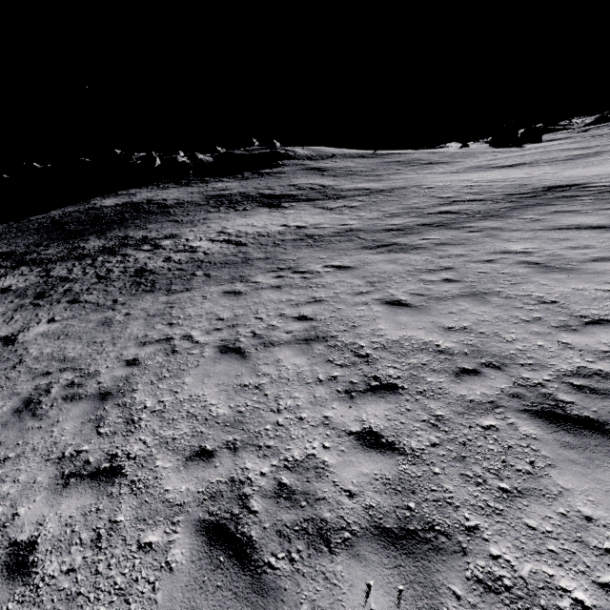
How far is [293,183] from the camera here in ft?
133

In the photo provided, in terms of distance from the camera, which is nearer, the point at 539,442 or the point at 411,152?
the point at 539,442

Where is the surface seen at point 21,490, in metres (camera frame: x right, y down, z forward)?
(-3.89, 2.54, 4.18)

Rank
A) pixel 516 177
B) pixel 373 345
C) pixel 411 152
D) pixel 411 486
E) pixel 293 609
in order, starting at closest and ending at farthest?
1. pixel 293 609
2. pixel 411 486
3. pixel 373 345
4. pixel 516 177
5. pixel 411 152

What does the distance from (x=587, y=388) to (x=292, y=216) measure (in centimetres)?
2165

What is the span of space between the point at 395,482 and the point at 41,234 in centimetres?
3883

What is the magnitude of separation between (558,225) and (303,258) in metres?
9.67

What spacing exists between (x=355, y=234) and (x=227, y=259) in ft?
21.4

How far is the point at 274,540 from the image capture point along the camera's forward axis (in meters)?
3.02

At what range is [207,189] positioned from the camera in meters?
41.8

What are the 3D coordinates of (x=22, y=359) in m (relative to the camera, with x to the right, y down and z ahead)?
(-7.81, 1.51, 8.43)

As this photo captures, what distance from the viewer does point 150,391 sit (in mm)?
5848

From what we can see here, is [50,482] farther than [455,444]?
Yes

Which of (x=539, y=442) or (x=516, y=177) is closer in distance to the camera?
(x=539, y=442)

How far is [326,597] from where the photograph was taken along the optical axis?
2.54 meters

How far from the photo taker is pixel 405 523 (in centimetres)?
295

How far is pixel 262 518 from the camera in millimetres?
3244

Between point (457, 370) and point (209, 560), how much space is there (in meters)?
4.11

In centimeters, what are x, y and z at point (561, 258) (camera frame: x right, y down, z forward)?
(699, -126, 830)

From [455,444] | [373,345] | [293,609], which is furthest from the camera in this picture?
[373,345]

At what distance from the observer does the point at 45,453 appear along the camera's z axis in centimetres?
479

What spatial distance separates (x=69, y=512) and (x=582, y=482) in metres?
5.72

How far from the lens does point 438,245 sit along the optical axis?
38.1ft
